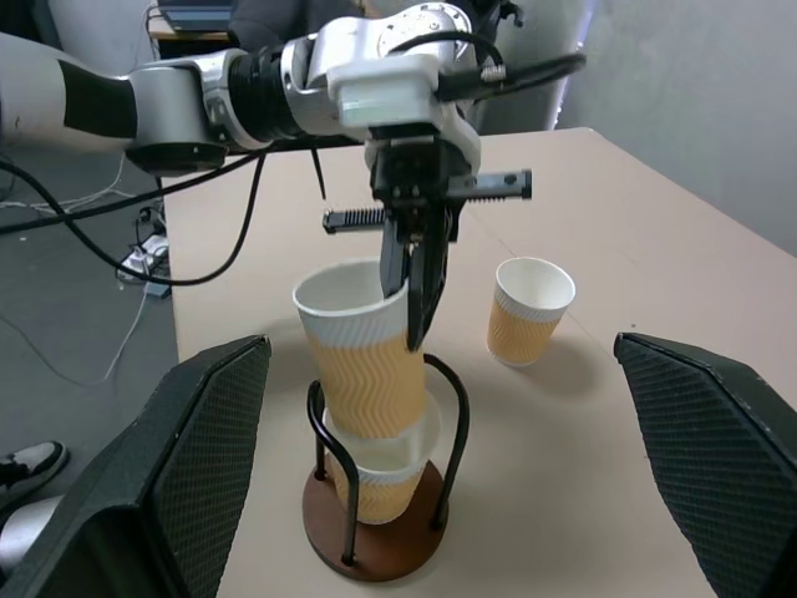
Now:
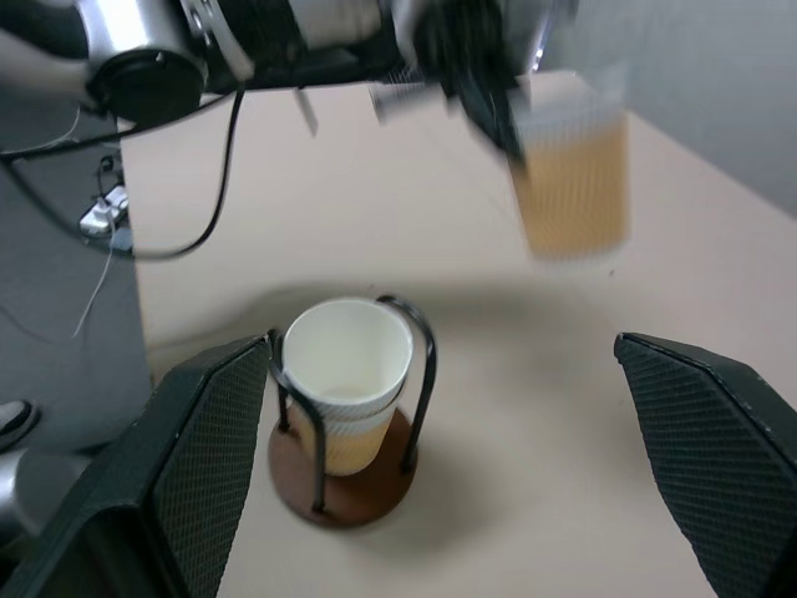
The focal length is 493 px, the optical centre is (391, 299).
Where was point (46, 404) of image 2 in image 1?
[76, 445]
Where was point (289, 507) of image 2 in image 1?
[322, 557]
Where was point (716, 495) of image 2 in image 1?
on the gripper
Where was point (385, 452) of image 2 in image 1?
[415, 504]
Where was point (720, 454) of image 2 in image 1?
on the gripper
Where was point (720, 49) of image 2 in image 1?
[738, 108]
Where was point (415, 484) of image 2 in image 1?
[445, 536]
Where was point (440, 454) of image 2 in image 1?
[469, 506]
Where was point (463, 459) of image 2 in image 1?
[493, 512]
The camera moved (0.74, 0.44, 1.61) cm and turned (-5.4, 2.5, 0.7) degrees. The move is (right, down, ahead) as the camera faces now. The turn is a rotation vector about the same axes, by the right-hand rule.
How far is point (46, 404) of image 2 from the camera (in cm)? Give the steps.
In image 1: (76, 445)
Lens distortion: small
Without the rotation = (76, 445) rotated by (5.4, -2.5, -0.7) degrees = (54, 403)
Disparity in x = 54 - 46 = 8 px, too small to triangulate
Depth: about 114.5 cm
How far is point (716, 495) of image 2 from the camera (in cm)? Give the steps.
In image 1: it moves with the camera, so can't triangulate
Depth: about 7.3 cm
